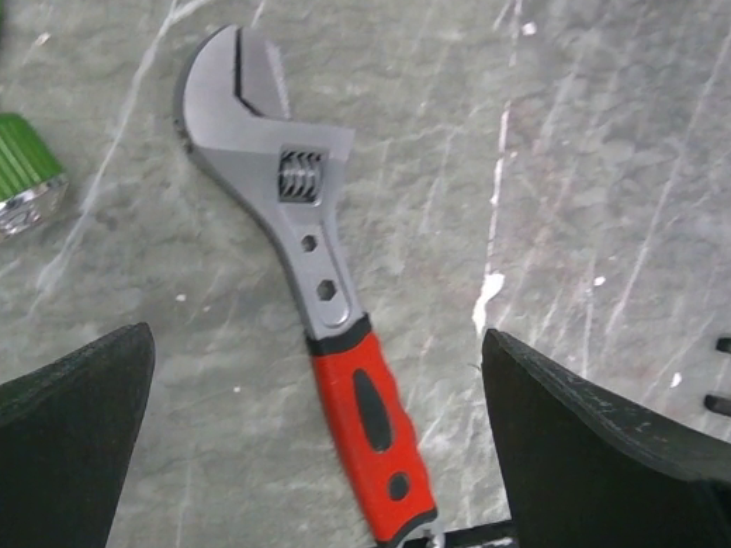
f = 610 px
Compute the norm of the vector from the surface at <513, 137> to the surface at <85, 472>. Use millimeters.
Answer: About 251 millimeters.
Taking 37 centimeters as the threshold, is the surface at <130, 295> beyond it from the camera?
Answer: No.
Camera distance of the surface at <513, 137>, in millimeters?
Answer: About 301 millimeters.
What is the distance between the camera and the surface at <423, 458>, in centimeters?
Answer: About 29.8 centimeters.
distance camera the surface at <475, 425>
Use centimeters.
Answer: About 31.3 centimeters.
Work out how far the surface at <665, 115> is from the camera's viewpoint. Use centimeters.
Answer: About 35.9 centimeters.
